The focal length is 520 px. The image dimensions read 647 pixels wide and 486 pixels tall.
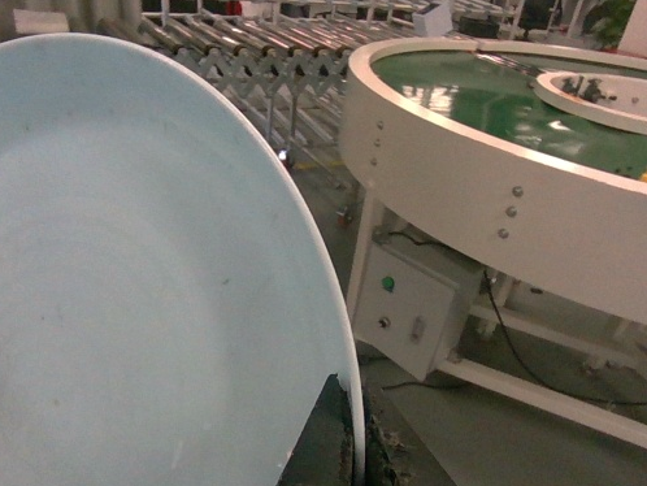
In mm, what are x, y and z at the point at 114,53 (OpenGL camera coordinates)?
(-45, 41, -113)

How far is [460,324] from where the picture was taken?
4.589ft

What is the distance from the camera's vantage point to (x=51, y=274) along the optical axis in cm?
13.5

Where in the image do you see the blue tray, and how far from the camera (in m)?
(86, 329), 0.130 m

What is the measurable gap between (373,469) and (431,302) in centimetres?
124.7

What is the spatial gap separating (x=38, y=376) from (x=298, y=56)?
6.594 feet

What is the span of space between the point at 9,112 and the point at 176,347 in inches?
3.11

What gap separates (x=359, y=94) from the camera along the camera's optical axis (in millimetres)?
1356

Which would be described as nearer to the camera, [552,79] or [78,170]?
[78,170]

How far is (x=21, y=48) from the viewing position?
0.417 feet

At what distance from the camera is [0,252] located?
14.0 cm

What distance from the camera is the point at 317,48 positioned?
204.9cm

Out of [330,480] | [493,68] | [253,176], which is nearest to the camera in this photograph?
[330,480]

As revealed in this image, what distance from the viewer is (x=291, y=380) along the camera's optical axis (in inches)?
4.06

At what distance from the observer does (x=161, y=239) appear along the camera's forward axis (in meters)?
0.127

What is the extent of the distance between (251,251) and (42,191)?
0.229 ft

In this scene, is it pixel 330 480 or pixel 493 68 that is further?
pixel 493 68

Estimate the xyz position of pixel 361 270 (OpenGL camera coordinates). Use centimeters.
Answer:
(10.2, -7.8, -142.1)
